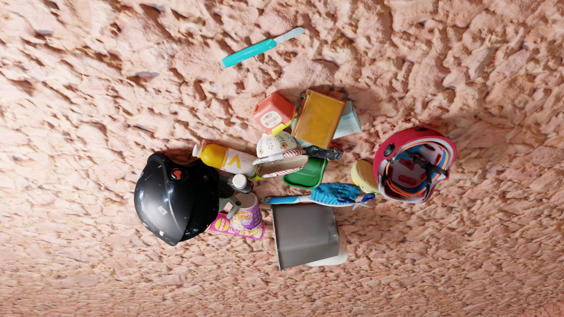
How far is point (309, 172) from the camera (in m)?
1.180
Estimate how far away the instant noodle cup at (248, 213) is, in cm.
136.5
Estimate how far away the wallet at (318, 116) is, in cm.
102.3
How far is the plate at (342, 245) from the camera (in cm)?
150.3
